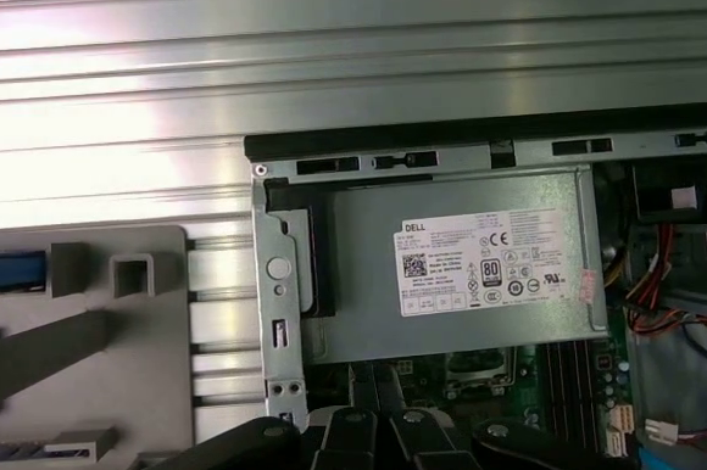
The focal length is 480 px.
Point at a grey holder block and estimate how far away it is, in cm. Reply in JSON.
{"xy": [150, 274], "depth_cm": 32.5}
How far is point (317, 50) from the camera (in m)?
0.381
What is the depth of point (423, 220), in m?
0.216
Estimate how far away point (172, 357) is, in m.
0.361
